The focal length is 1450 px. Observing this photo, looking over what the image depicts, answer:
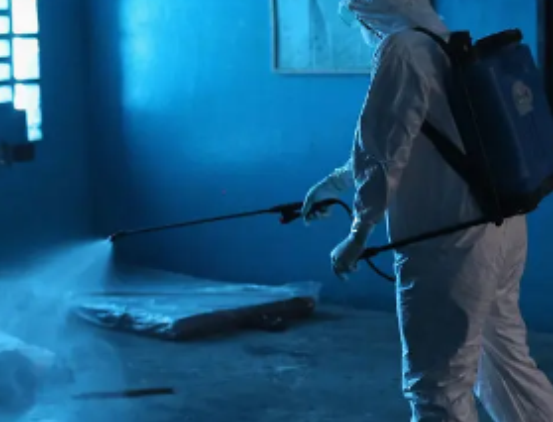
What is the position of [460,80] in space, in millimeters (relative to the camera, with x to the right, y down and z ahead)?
(455, -323, 3583)

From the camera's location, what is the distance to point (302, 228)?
24.0 feet

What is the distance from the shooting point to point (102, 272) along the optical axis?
797 centimetres

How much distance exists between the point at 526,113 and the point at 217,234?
14.2 feet

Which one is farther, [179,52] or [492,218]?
[179,52]

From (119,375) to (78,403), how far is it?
438 millimetres

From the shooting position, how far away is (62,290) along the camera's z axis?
730 cm

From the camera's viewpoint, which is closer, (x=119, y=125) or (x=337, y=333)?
(x=337, y=333)

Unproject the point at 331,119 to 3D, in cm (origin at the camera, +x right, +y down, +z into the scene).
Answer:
(27, -45, 712)

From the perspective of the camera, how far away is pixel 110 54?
8.24 metres

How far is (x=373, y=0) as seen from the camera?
371 cm

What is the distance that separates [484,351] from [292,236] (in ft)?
11.9

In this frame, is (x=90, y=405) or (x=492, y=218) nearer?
(x=492, y=218)

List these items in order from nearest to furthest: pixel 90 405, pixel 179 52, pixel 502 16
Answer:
pixel 90 405 → pixel 502 16 → pixel 179 52

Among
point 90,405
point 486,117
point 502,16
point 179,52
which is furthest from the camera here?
point 179,52

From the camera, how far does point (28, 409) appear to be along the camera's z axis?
5.32 meters

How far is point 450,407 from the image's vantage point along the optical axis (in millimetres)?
3623

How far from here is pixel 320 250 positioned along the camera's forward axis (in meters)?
7.24

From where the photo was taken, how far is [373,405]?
17.2ft

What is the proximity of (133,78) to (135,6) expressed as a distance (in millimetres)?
390

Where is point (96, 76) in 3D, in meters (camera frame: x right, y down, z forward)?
(-1.02, -0.76, 8.33)

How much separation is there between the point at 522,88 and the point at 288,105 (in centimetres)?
379

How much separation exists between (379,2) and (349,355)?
101 inches
